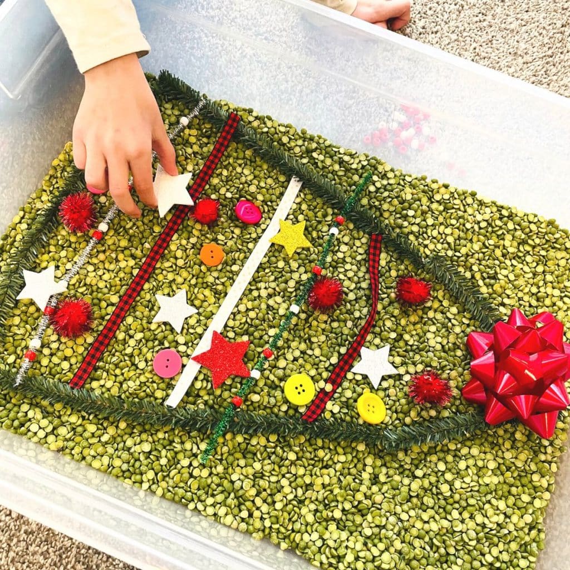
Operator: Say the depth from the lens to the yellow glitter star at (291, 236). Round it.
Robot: About 31 in.
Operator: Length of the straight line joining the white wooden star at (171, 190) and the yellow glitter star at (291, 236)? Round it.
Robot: Just about 5 in.
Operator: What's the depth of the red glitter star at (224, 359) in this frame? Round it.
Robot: I'd estimate 29 in.
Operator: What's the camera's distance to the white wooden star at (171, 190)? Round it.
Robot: Approximately 31 in.
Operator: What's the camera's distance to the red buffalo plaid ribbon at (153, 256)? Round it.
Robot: It's 31 in away.
